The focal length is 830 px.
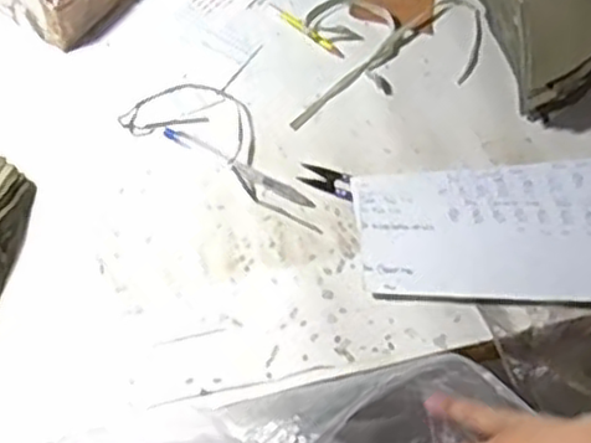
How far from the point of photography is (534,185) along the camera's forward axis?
28.37 inches

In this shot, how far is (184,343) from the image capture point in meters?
0.654

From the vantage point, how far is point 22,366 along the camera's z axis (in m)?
0.637

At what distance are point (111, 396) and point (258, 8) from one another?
0.410 m

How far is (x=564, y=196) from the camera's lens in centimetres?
71.8

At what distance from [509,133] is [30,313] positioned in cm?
44.6

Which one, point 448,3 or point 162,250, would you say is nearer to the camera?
point 162,250

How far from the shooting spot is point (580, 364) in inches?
38.70

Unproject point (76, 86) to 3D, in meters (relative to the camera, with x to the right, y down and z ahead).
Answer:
(-0.206, -0.127, 0.764)

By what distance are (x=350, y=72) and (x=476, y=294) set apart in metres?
0.243

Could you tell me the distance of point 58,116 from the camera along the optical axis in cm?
74.8

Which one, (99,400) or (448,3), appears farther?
(448,3)

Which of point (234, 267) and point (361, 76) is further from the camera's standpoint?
point (361, 76)

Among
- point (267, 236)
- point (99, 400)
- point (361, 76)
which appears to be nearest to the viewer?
point (99, 400)

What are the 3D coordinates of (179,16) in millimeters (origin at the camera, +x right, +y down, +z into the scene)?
(-116, -204, 811)

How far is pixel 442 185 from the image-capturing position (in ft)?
2.358

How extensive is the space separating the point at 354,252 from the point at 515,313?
0.136 m

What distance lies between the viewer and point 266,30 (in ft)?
2.649

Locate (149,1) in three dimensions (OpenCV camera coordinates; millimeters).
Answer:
(-146, -221, 813)

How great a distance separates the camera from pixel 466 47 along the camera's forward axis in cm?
81.1

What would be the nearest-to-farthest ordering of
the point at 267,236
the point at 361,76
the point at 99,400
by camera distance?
the point at 99,400 < the point at 267,236 < the point at 361,76

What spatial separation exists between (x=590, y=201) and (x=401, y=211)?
6.37 inches

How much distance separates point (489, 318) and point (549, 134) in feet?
0.638
